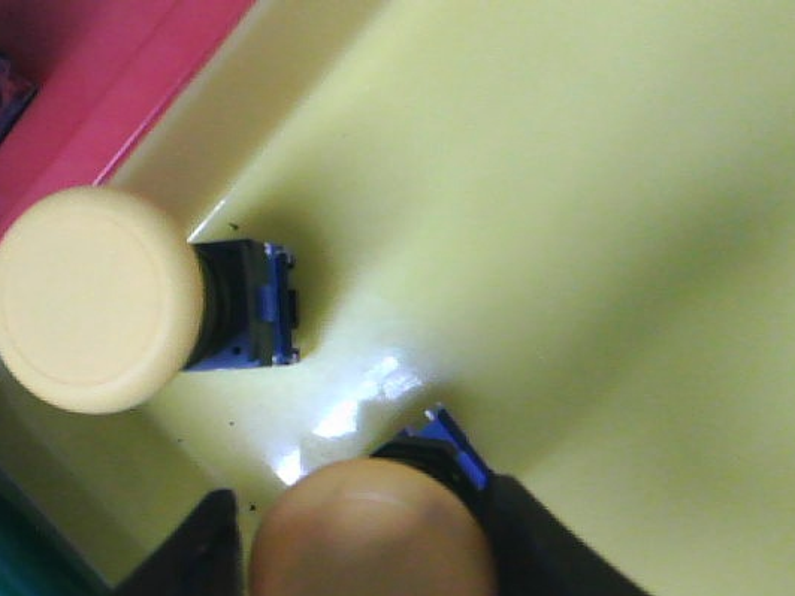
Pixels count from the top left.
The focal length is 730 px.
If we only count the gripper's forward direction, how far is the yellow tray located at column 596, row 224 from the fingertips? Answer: ~8.5 cm
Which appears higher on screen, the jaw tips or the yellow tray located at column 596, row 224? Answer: The yellow tray located at column 596, row 224
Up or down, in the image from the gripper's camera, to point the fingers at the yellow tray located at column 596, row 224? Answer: Up
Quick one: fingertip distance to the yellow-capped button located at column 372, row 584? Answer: ~1.4 cm
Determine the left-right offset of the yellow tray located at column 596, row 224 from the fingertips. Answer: Right: 5.7 cm
